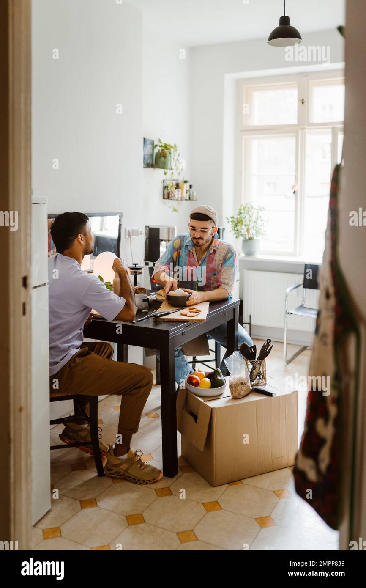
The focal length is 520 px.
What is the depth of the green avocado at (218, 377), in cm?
275.6
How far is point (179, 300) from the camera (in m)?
3.08
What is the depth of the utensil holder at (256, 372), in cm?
280.7
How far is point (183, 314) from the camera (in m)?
2.84
